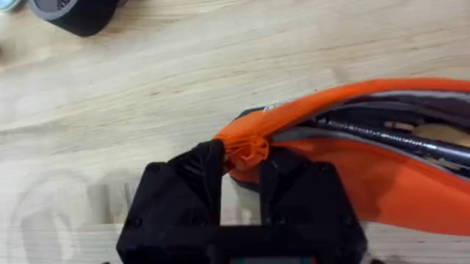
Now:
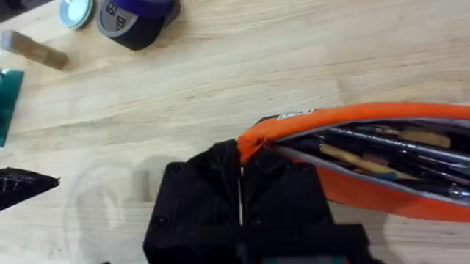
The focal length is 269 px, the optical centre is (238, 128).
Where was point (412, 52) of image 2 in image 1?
[424, 32]
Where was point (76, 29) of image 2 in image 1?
[10, 12]
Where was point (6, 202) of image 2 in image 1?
out of view
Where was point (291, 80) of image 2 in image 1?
[277, 69]
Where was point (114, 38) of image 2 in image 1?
[54, 21]
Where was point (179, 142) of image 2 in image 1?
[144, 149]
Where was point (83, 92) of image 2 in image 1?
[22, 90]
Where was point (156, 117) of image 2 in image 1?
[113, 119]
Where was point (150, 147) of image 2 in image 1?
[109, 155]
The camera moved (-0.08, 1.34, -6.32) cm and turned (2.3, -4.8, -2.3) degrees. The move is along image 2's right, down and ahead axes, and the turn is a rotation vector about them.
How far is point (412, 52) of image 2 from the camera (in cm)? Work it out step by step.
Same point in image 1: (424, 32)
Lens distortion: small
With the camera's turn undone = (424, 32) rotated by (-2.3, 4.8, 2.3) degrees = (460, 47)
Disparity in x = 460 - 412 = 48 px
Pixels from centre = 460 - 238 = 222 px
Depth = (focal length × move right - pixels from centre × move ahead) / disparity = (269 × (-0.08) - 222 × (-6.32)) / 48 = (-21.52 - (-1403.04)) / 48 = 1381.52 / 48 = 28.8 cm
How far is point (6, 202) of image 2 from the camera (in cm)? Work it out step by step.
Same point in image 1: out of view, so can't triangulate
Depth ≈ 20.0 cm
